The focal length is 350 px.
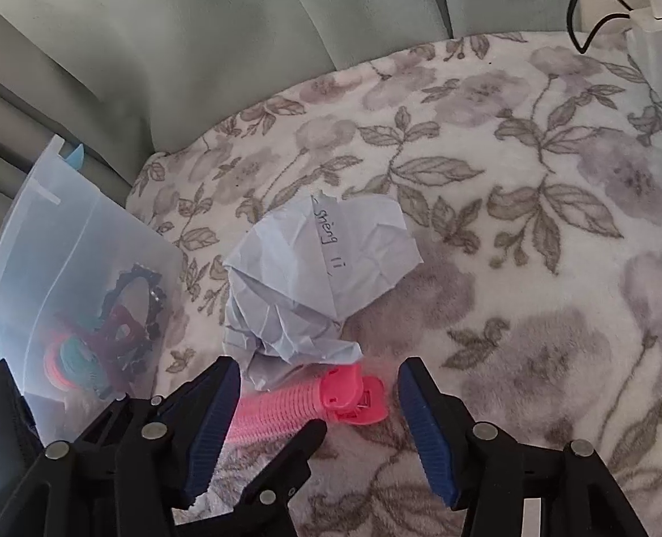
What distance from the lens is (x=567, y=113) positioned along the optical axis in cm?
17.3

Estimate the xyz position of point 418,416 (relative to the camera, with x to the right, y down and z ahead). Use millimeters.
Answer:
(27, 44, 96)

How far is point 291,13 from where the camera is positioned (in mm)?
237

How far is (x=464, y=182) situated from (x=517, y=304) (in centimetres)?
8.1

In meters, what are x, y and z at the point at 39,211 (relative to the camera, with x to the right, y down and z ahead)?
(-0.190, -0.038, 0.167)

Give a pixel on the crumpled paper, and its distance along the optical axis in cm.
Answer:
[315, 280], 13.1 cm

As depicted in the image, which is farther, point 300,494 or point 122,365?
point 122,365

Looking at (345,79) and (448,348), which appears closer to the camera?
(448,348)

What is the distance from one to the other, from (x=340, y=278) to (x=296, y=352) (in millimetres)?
33

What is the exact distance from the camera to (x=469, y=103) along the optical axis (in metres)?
0.216

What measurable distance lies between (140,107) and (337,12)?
0.270 metres

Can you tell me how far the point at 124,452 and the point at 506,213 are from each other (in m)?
0.195

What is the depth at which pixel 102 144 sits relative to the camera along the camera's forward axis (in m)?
0.373

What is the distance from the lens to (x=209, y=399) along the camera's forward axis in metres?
0.089

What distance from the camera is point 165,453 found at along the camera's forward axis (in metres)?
0.067

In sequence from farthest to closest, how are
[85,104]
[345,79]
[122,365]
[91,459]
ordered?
[85,104]
[345,79]
[122,365]
[91,459]

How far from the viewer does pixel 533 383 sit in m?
0.131

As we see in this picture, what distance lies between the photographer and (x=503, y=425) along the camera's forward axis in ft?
0.425
